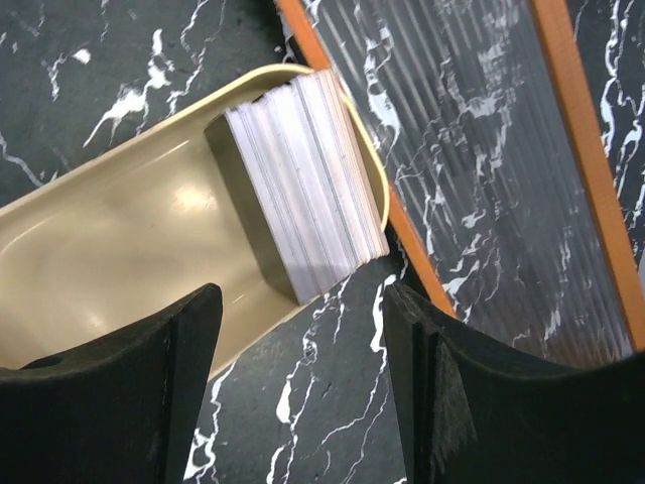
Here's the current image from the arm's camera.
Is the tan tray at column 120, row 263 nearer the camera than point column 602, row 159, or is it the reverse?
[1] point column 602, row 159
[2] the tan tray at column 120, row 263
[2]

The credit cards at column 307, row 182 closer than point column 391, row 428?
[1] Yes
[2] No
[1]

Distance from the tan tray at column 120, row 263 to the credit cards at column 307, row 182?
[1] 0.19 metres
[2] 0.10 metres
[2]

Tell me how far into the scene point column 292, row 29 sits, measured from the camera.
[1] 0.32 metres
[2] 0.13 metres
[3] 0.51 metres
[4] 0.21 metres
[4]

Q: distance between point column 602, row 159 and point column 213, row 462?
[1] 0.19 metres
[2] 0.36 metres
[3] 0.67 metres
[2]

